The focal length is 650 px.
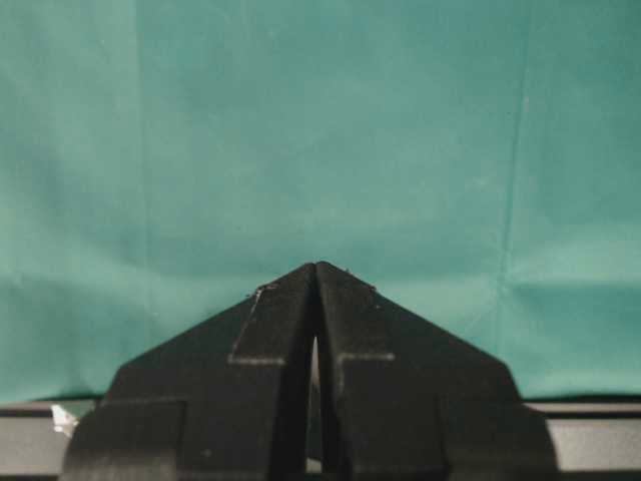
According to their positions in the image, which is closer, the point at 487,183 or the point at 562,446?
the point at 487,183

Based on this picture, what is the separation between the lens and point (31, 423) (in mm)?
379

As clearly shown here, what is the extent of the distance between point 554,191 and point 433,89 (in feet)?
0.284

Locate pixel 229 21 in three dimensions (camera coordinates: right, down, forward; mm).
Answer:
(-43, -113, 321)

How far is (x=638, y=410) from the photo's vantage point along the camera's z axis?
15.24 inches

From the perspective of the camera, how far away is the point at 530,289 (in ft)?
1.196

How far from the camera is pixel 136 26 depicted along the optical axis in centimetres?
32.1

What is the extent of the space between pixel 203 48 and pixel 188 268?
0.379 ft

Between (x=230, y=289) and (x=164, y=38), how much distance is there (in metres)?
0.135

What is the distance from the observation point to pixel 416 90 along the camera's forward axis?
33.3 cm

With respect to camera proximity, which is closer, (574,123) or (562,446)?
(574,123)

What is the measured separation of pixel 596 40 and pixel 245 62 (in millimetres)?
177

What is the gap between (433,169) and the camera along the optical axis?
344mm

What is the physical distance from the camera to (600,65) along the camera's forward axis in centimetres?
33.2

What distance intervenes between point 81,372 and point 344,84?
217 millimetres

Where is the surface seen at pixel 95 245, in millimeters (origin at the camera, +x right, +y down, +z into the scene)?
(-119, -3, 351)

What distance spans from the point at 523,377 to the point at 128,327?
0.749ft

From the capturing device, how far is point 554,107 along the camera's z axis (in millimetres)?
337

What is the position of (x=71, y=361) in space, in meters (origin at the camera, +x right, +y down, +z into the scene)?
(-0.139, 0.063, 0.370)

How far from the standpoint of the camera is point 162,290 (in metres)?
0.359
